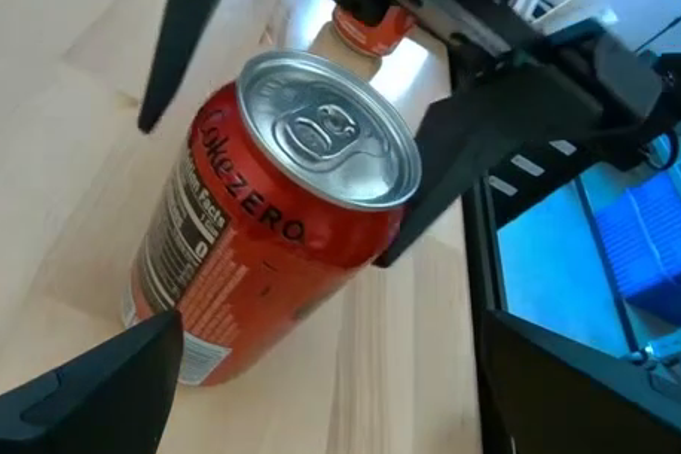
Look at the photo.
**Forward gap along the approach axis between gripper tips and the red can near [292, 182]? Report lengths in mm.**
17

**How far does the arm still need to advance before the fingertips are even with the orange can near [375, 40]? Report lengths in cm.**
34

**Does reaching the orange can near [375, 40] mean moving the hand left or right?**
right

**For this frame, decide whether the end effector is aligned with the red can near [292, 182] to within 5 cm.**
Yep

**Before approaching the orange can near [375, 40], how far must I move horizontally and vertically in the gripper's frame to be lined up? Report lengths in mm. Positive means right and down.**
(65, -80)

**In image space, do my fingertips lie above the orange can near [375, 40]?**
Nope

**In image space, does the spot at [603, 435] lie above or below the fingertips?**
Below

